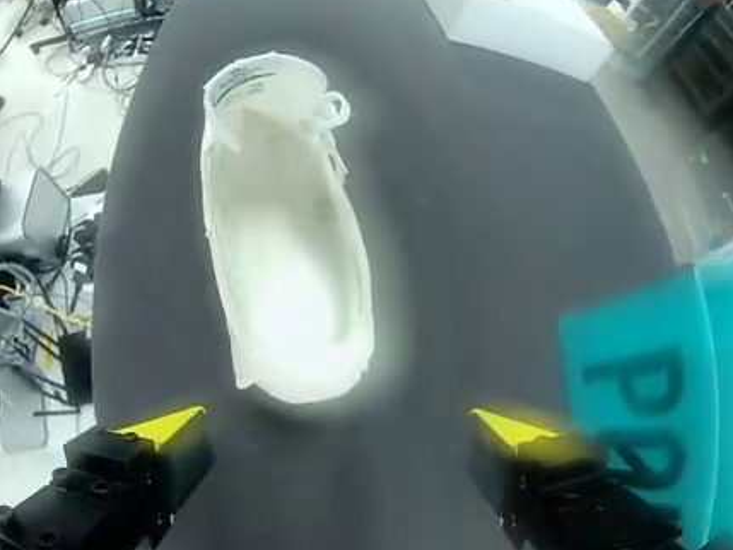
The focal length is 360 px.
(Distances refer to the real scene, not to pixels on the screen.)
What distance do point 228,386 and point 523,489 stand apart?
0.21 m

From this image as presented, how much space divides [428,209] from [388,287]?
0.273 ft

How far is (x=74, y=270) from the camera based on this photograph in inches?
30.20

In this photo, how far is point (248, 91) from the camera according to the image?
154mm

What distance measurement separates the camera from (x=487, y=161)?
0.35m

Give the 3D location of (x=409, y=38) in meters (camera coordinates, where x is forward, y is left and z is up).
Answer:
(0.403, -0.061, 0.313)

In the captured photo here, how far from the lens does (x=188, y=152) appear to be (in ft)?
0.93

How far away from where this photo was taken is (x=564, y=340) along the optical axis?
0.29 m

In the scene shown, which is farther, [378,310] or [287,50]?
[287,50]

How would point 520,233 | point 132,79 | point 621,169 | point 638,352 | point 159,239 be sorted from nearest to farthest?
point 638,352 → point 159,239 → point 520,233 → point 621,169 → point 132,79

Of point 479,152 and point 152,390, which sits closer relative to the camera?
point 152,390

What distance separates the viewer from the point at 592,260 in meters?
0.34

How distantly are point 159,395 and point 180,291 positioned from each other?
79mm

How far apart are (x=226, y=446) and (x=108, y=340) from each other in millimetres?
121

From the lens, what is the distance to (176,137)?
0.937 feet

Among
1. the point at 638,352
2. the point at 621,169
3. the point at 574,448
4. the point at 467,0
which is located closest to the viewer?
the point at 574,448

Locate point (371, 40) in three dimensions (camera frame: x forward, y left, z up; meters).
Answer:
(0.385, -0.011, 0.295)

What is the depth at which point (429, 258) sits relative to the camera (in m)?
0.29

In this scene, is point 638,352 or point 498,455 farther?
point 638,352

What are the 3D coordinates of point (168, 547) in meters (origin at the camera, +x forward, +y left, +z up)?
(0.179, 0.143, -0.202)

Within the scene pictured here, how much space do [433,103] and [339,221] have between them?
0.835ft

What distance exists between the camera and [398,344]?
267 mm

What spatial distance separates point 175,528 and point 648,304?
38.2 centimetres
